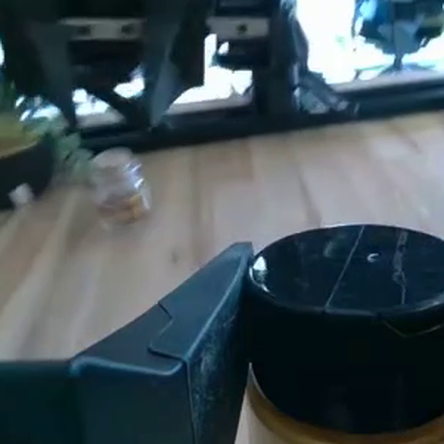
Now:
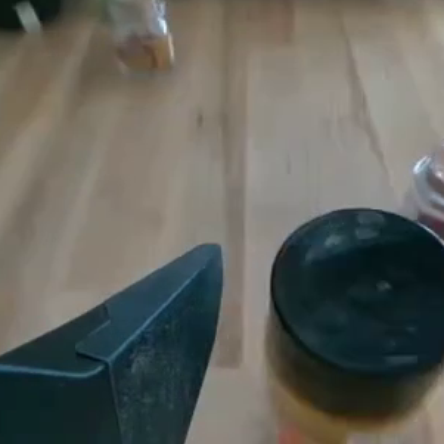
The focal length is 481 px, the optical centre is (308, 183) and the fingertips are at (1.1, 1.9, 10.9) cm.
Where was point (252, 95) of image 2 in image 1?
[220, 228]
